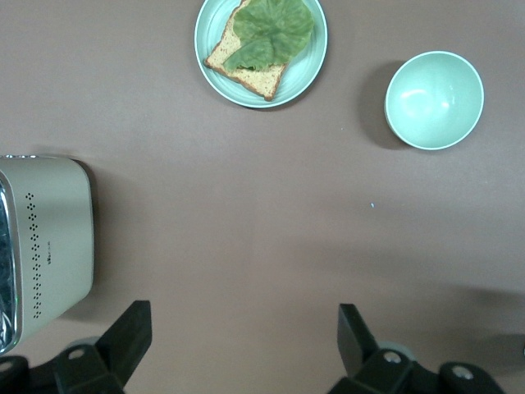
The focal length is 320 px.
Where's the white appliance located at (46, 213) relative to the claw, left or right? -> Left
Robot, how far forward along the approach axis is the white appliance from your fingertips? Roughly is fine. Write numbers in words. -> Twenty-six centimetres
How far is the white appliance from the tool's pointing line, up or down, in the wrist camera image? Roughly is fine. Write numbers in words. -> Up two centimetres
